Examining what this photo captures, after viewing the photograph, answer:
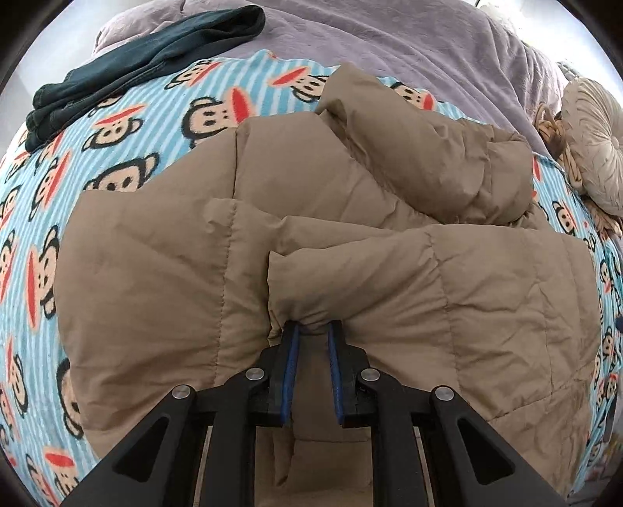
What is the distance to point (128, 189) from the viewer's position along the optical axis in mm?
141

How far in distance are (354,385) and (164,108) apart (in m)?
0.286

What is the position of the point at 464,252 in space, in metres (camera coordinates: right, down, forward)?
(0.080, -0.007, 0.109)

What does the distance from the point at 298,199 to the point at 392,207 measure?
2.33 inches

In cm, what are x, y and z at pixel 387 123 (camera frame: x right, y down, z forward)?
(4.9, -9.5, 13.4)

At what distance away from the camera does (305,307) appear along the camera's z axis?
10.8 cm

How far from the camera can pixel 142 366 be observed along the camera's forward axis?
8.8 centimetres

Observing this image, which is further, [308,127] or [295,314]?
[308,127]

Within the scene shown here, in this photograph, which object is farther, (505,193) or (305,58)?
(305,58)

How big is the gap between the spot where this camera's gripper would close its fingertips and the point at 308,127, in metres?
0.121

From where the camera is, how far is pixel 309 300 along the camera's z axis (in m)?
0.107

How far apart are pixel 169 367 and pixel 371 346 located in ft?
0.326

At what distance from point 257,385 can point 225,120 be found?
0.209 metres

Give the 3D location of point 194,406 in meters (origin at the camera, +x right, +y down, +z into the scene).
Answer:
(-0.039, 0.046, 0.063)

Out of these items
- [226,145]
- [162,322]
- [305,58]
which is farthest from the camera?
[305,58]

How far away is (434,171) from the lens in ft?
0.451

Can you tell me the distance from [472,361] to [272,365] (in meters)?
0.112

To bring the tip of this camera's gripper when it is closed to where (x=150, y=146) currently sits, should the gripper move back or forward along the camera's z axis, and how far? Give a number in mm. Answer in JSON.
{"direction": "forward", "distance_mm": 27}

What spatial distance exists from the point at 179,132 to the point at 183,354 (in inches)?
7.25

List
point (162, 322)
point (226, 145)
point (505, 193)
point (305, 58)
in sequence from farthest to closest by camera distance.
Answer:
point (305, 58) → point (505, 193) → point (226, 145) → point (162, 322)

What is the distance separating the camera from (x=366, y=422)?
6.5 centimetres

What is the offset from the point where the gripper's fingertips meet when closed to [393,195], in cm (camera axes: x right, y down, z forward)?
(5.2, -8.0, 1.3)

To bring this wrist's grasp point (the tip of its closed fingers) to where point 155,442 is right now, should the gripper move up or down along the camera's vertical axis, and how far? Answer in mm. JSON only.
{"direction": "down", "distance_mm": 19}

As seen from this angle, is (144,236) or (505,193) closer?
(144,236)

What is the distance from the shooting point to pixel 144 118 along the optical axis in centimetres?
16.8

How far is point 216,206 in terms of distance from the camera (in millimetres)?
112

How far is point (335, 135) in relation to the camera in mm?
136
